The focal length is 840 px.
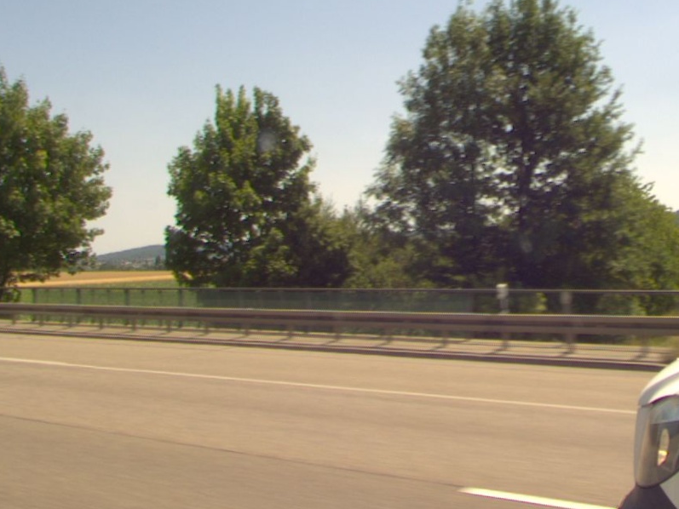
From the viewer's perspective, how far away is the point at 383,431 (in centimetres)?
830

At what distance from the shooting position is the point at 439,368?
13.9 m

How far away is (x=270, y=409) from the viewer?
9866 millimetres

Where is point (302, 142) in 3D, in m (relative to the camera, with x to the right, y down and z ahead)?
(-1.41, -4.37, 34.54)

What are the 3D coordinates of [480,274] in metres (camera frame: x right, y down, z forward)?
(4.74, 0.64, 27.45)

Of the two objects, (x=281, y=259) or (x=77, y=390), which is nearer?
(x=77, y=390)

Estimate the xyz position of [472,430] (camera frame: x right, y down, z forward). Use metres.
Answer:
(1.36, 1.71, 8.36)

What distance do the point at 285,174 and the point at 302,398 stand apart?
25.1 meters

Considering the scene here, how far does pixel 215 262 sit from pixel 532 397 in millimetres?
25620

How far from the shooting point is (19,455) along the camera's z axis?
770cm

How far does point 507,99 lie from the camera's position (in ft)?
85.4

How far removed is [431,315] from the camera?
15774 mm

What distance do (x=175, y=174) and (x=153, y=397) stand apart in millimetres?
25694

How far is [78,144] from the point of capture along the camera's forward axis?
114ft

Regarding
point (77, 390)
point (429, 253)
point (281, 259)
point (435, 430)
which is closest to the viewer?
point (435, 430)

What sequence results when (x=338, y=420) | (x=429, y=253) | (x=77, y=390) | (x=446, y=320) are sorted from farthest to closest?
(x=429, y=253) → (x=446, y=320) → (x=77, y=390) → (x=338, y=420)

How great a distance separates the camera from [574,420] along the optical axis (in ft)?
28.6

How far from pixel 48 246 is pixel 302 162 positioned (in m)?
10.3

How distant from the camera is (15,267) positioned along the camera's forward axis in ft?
116

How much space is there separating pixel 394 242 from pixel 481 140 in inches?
170

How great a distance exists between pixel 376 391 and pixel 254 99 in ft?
80.5

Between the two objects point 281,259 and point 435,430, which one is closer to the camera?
point 435,430

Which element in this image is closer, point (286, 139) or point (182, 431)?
point (182, 431)
